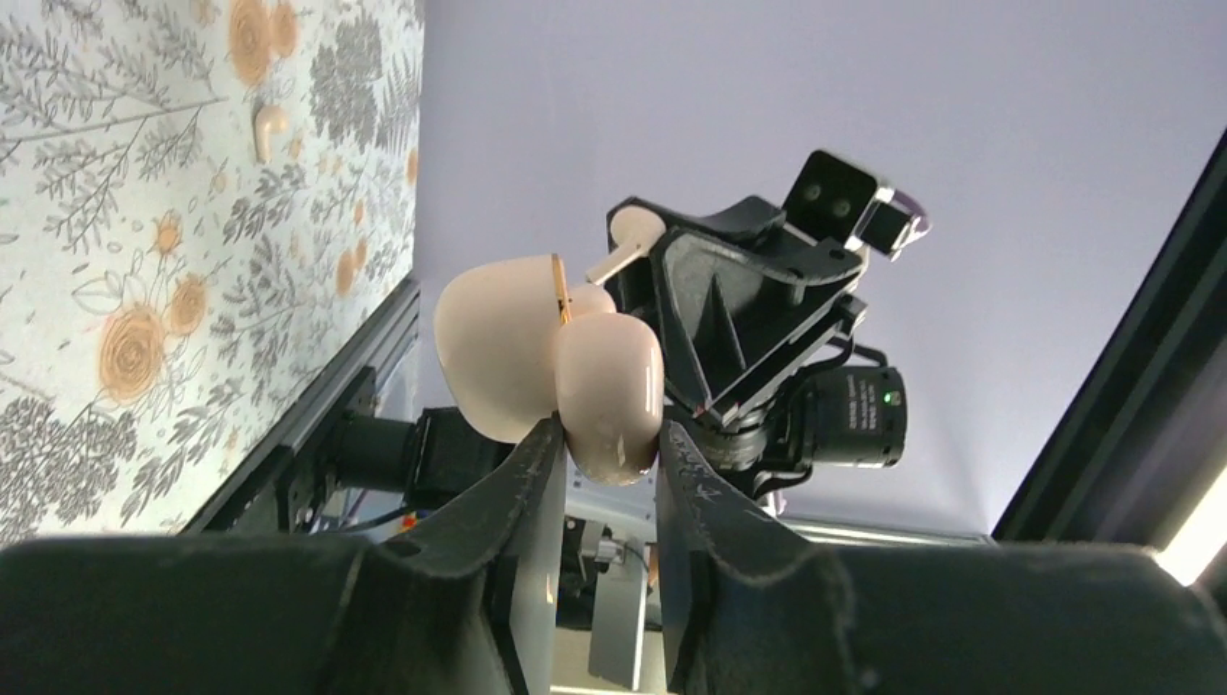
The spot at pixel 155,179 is 0 centimeters above the table.
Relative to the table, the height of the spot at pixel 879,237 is 33 centimeters.
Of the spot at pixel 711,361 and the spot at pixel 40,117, the spot at pixel 711,361 is higher.
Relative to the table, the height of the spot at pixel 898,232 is 33 centimeters.
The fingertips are 19 centimeters off the table.
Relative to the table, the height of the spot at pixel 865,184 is 31 centimeters.
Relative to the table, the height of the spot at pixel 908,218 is 34 centimeters.
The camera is 17 centimeters above the table.
